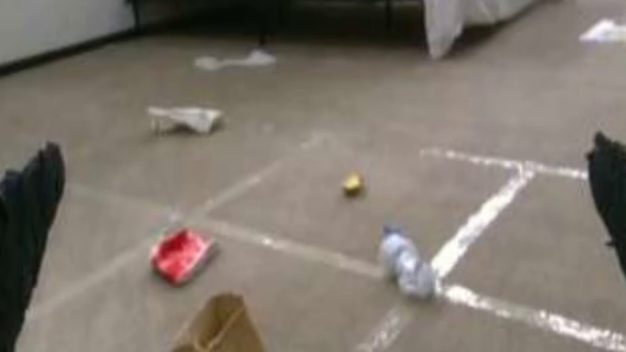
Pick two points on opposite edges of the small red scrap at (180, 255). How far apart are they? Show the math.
Physical size ~ 11.8 cm
Edge pixels: (161, 275), (201, 235)
Apparent size = sqrt((201 - 161)**2 + (275 - 235)**2) = 57 px
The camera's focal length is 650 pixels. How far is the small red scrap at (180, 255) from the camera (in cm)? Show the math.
Depth = focal length * physical size / apparent size = 650 * 11.8 / 57 = 134.6 cm
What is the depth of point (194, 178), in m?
1.76
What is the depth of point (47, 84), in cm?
295.8
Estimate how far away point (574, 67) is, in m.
2.38
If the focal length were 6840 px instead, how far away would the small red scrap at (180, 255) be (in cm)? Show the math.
Depth = focal length * physical size / apparent size = 6840 * 11.8 / 57 = 1416.0 cm
